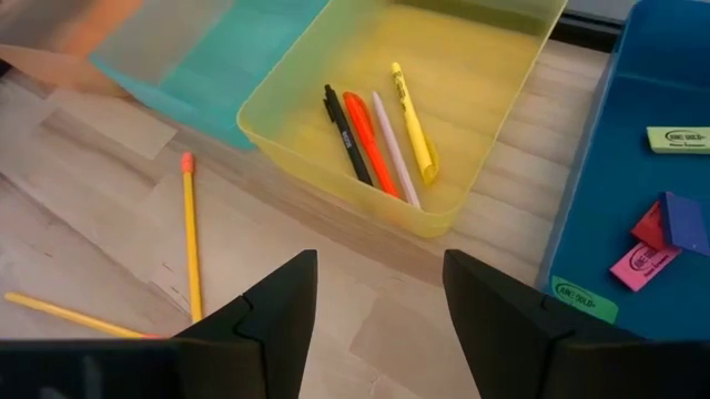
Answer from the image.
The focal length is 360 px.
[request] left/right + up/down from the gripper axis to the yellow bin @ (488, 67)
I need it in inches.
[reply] 5 inches to the right and 2 inches up
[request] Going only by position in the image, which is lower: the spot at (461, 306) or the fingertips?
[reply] The spot at (461, 306)
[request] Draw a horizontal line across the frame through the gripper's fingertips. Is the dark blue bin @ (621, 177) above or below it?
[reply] Above
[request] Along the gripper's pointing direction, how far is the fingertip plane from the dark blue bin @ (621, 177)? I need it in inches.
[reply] Approx. 7 inches
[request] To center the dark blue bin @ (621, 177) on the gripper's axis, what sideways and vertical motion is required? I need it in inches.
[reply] 8 inches to the right; 1 inch down
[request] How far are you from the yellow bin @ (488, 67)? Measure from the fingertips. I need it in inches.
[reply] Approx. 12 inches
